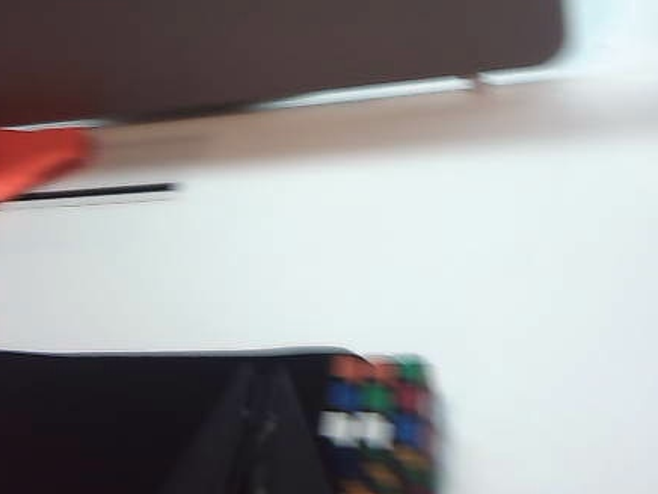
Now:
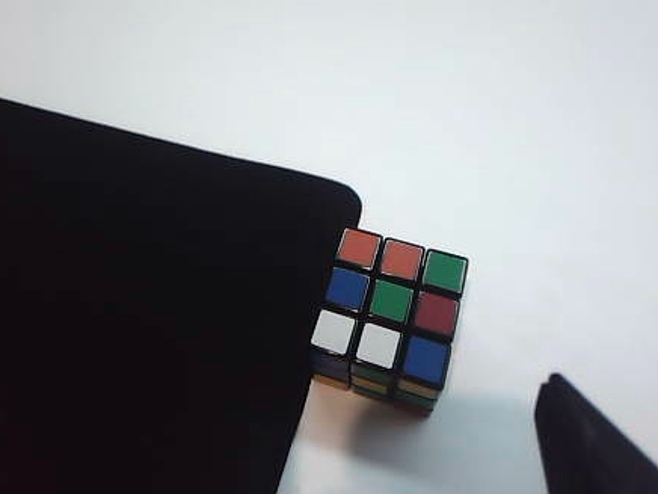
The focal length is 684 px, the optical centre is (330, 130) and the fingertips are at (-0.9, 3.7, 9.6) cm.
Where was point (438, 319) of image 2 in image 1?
[414, 403]
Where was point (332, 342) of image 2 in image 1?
[344, 435]
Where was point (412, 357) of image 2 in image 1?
[404, 433]
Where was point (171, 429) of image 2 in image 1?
out of view
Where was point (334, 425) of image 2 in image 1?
out of view
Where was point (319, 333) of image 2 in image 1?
[333, 431]
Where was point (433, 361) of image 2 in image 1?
[416, 431]
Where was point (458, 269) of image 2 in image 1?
[419, 366]
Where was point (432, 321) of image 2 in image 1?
[410, 405]
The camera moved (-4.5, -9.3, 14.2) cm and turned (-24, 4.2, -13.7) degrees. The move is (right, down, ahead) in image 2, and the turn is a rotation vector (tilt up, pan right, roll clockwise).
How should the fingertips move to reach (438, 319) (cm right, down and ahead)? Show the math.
In image 1: (414, 403)
Lens distortion: small
Without the rotation = (414, 403) rotated by (24, -4.2, 13.7) degrees = (330, 110)
Parallax in y = 110 − 319 = -209 px
Pixels from centre = 110 − 130 = -20 px
Depth = (focal length × move down − pixels from centre × move ahead) / parallax = (684 × (-9.3) − (-20) × 14.2) / (-209) = (-6361.2 − (-284)) / (-209) = -6077.2 / (-209) = 29.1 cm
Right of the camera = (x − centre x) × depth / focal length = (438 − 330) × 29.1 / 684 = 4.6 cm
Down from the camera = (y − centre y) × depth / focal length = (319 − 130) × 29.1 / 684 = 8.0 cm
Offset = (right, down, depth) − fingertips = (4.6, 8.0, 29.1) − (-0.9, 3.7, 9.6) = (5.5, 4.3, 19.5) cm
Would the fingertips close on that exact spot? no
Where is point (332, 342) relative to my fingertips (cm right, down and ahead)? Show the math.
In image 1: (344, 435)
Lens distortion: small
Without the rotation = (344, 435) rotated by (24, -4.2, 13.7) degrees = (261, 123)
Parallax in y = 123 − 342 = -219 px
Pixels from centre = 123 − 130 = -7 px
Depth = (focal length × move down − pixels from centre × move ahead) / parallax = (684 × (-9.3) − (-7) × 14.2) / (-219) = (-6361.2 − (-99.4)) / (-219) = -6261.8 / (-219) = 28.6 cm
Right of the camera = (x − centre x) × depth / focal length = (332 − 330) × 28.6 / 684 = 0.1 cm
Down from the camera = (y − centre y) × depth / focal length = (342 − 130) × 28.6 / 684 = 8.9 cm
Offset = (right, down, depth) − fingertips = (0.1, 8.9, 28.6) − (-0.9, 3.7, 9.6) = (1.0, 5.2, 19.0) cm
Would the fingertips close on that exact spot? no
